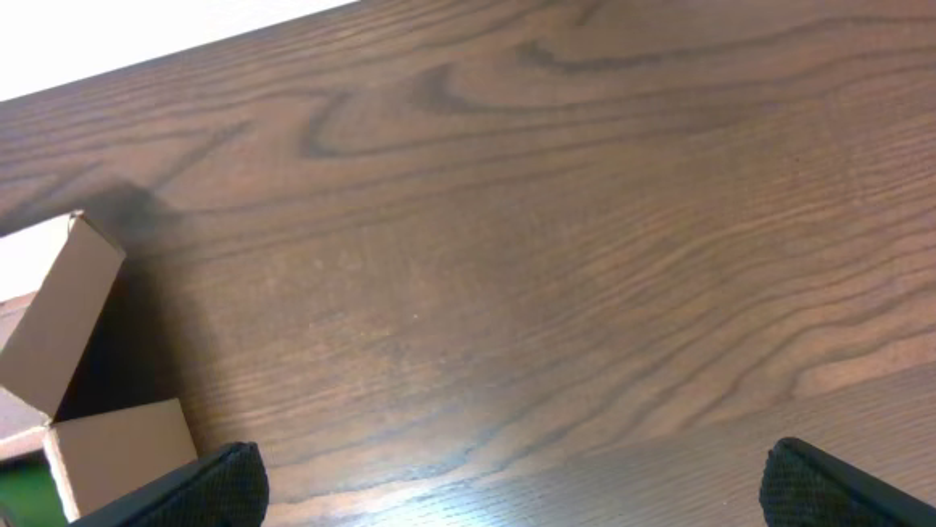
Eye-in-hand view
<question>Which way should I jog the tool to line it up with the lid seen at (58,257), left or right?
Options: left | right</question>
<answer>left</answer>
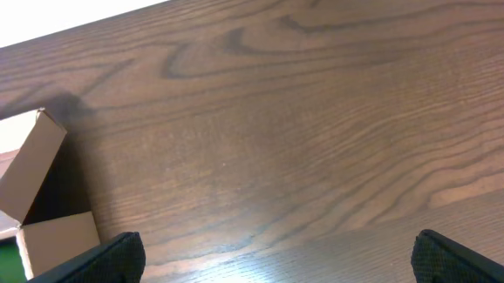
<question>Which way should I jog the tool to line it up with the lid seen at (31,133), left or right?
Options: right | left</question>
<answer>left</answer>
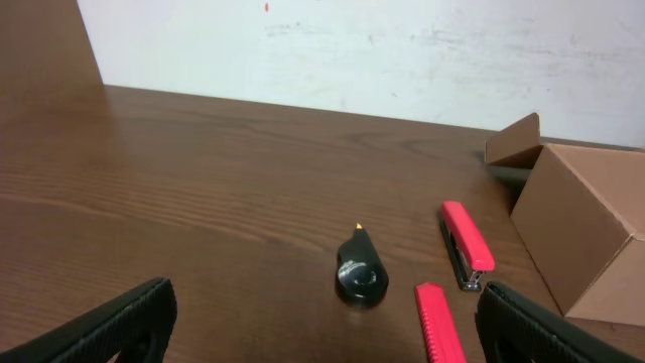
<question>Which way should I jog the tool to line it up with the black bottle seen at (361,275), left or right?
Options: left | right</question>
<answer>right</answer>
